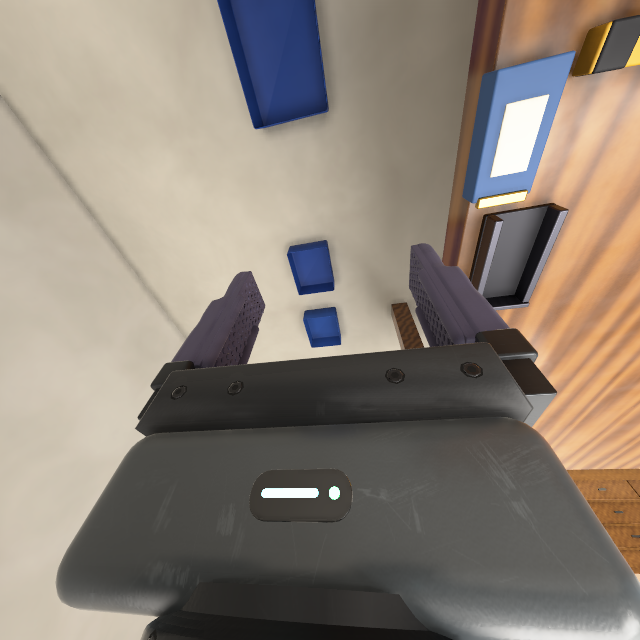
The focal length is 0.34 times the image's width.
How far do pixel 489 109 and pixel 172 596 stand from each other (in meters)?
0.356

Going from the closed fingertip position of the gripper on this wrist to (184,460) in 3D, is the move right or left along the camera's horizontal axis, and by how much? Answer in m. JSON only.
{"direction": "left", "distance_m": 0.037}

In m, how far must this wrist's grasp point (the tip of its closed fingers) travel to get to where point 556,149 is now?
0.321

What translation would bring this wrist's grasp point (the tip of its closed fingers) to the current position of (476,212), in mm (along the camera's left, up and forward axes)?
(-195, 112, 159)

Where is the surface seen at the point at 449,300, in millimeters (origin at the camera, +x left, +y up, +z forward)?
(-50, 8, 93)

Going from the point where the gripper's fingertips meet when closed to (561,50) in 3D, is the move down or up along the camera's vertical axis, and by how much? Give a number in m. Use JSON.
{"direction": "up", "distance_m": 0.219}

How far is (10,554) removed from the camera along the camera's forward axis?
802 mm

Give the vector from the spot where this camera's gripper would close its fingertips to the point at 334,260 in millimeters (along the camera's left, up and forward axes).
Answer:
(-70, 290, 1128)

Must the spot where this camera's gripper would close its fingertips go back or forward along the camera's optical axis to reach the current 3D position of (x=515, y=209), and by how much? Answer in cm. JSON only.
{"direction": "forward", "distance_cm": 15.1}

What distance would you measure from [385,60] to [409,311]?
1.031 metres

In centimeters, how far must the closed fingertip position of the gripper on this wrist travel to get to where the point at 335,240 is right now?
112.5

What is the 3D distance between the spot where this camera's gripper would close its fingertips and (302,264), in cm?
118.6

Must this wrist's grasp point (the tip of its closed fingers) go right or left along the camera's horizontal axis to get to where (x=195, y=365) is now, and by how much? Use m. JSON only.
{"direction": "left", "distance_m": 0.055}

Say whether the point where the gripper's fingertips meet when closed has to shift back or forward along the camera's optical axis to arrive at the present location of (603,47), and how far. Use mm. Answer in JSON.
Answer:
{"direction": "forward", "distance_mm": 51}

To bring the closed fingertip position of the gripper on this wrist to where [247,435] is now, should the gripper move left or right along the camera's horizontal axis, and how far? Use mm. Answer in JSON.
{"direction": "left", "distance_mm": 23}

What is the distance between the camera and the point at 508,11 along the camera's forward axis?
20.6cm

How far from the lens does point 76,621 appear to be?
94.8 cm

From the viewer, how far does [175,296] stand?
4.864ft

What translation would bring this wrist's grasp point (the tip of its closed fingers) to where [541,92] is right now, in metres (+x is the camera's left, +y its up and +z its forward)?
(-0.192, 0.178, 0.064)

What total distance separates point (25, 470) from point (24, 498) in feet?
0.306
